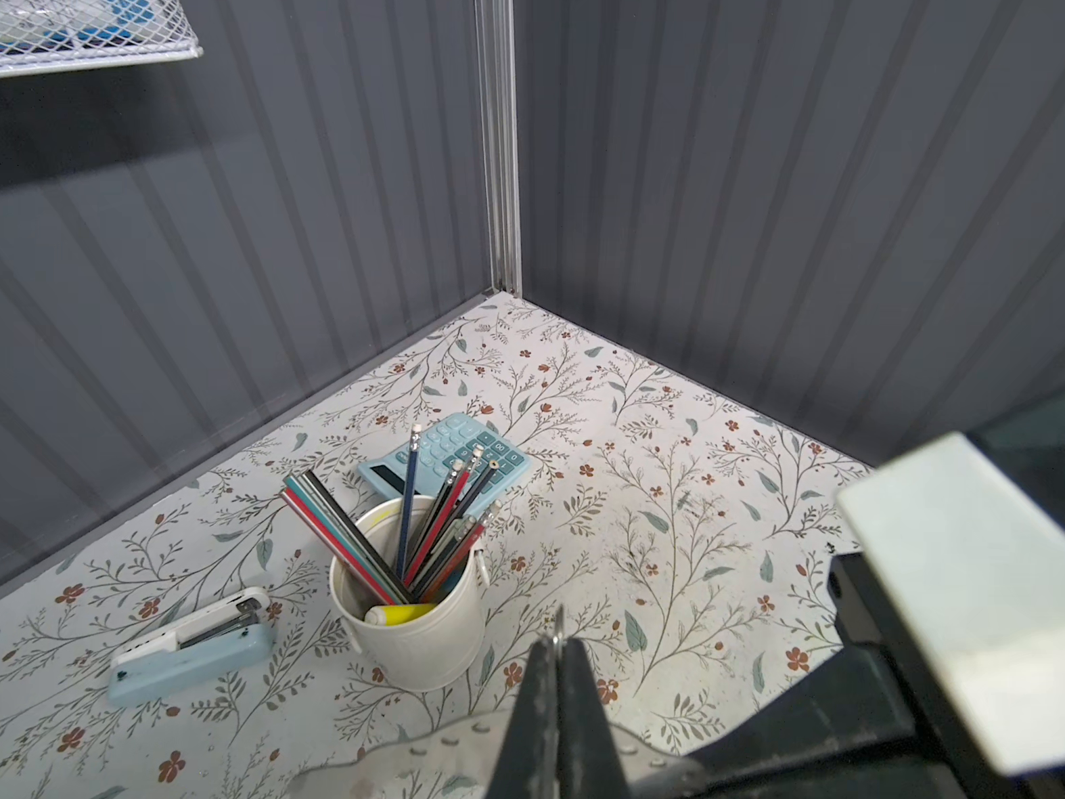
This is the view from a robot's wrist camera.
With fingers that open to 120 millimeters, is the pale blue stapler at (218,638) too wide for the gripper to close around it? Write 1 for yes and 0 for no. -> 0
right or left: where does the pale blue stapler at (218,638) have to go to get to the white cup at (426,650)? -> right
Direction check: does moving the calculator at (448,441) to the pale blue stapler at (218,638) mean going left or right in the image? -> left
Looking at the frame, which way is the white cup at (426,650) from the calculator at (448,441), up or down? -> down
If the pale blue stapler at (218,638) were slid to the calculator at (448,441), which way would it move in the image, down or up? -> up
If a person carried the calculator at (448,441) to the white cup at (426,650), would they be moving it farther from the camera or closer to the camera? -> closer
